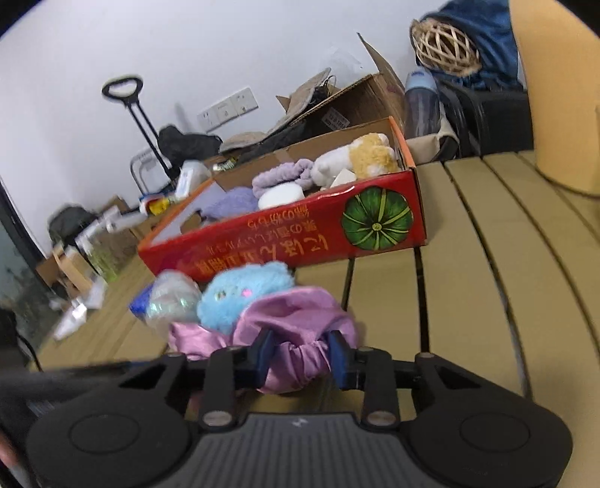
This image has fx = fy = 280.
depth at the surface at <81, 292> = 22 inches
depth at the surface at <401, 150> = 9 inches
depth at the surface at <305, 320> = 6 inches
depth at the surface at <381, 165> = 11 inches
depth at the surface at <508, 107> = 15 inches
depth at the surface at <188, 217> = 16 inches
